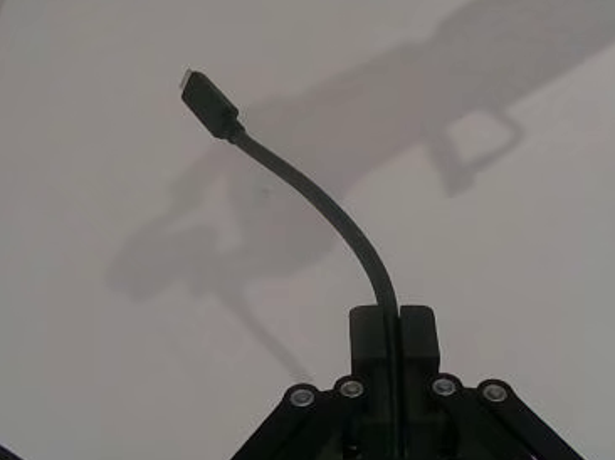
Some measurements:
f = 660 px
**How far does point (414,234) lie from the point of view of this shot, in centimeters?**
30.7

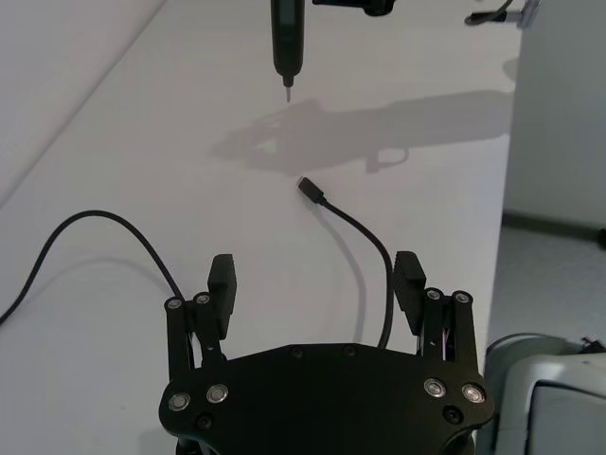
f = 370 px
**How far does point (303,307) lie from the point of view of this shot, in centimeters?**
30.8

